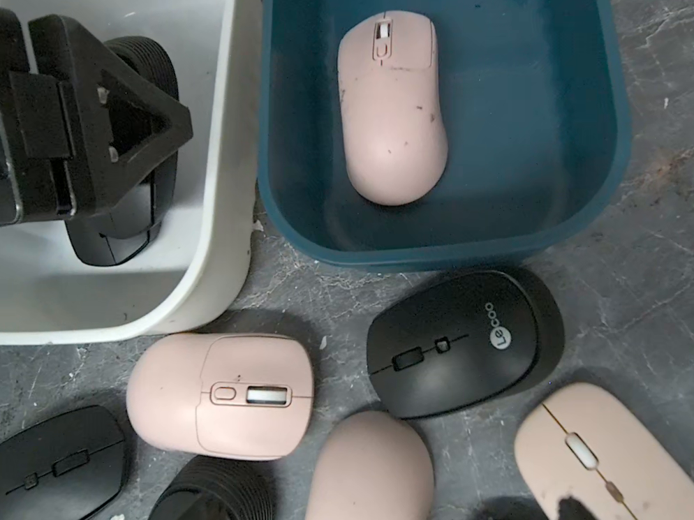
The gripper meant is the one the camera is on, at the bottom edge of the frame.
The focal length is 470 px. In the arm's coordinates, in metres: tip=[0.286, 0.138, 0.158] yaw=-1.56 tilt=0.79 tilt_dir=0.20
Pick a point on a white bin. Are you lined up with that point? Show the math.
White bin: at (227, 86)
Spot straight below the gripper: (451, 456)
Offset right in the image ≈ -0.104 m
Offset up in the image ≈ 0.167 m
Image right, in the arm's axes = (cos(yaw), sin(yaw)) = (cos(-1.56), sin(-1.56)) = (0.011, -1.000)
Image up, in the arm's axes = (-sin(yaw), cos(yaw)) = (1.000, 0.011)
Move = offset right × image right + offset up × image up = -0.104 × (0.011, -1.000) + 0.167 × (1.000, 0.011) = (0.166, 0.106) m
Target = tip + move = (0.286, 0.138) + (0.166, 0.106) = (0.452, 0.244) m
Length of the move = √(0.166² + 0.106²) = 0.197 m
Lined up (within 0.02 m)? 0.197 ≥ 0.02, so no
